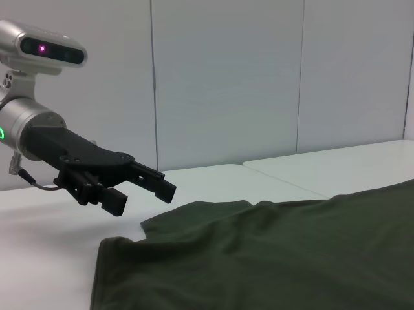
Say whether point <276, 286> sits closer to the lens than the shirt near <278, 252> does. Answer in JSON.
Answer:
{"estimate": true}
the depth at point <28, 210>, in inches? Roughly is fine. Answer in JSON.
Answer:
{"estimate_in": 25}
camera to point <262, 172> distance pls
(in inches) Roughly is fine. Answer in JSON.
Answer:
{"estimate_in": 34}
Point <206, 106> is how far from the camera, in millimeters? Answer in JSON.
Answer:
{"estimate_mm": 916}
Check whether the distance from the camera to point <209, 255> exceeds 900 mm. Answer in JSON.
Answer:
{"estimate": false}
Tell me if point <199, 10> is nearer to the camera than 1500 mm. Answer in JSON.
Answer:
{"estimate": true}
